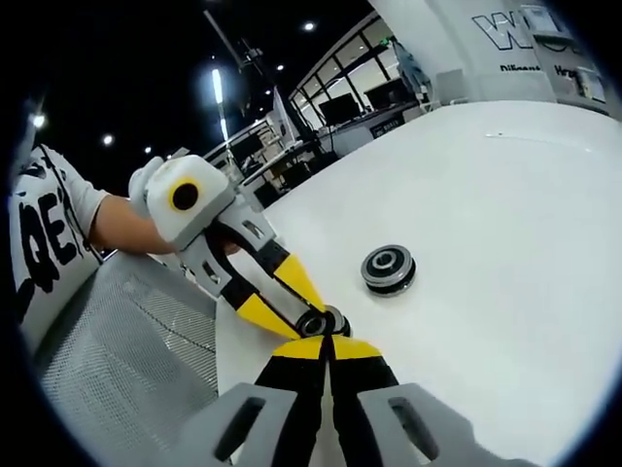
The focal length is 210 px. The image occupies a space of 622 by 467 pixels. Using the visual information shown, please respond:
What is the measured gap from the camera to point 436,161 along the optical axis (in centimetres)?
29.5

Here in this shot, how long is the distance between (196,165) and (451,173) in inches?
12.04

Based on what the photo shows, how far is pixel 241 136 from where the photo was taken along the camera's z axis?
4.31 meters

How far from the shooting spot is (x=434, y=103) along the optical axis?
1.73 metres

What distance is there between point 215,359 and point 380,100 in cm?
337.0

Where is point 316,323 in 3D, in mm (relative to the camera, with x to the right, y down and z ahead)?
(-2, 60, 140)

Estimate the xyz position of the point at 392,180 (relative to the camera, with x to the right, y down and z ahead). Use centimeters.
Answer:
(12.1, -9.9, 32.1)

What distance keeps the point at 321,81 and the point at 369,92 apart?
5.992ft

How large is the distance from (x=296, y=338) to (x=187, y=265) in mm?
114

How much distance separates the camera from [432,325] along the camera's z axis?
0.362 ft

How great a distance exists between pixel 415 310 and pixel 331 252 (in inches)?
5.15

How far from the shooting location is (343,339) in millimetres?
102

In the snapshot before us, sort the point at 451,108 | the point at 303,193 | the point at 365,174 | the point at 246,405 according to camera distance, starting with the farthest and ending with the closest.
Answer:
the point at 451,108
the point at 303,193
the point at 365,174
the point at 246,405

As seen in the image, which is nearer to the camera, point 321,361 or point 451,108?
point 321,361

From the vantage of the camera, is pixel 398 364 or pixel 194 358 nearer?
pixel 398 364

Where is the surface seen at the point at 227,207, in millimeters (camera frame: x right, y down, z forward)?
(-85, -30, 177)

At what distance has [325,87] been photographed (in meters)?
3.74

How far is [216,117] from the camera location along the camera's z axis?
134.28 inches

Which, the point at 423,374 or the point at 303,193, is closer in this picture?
the point at 423,374

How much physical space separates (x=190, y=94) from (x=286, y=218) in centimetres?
362.5

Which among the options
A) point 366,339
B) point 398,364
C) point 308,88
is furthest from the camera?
point 308,88

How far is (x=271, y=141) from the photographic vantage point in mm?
3677

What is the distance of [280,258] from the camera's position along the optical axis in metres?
0.15
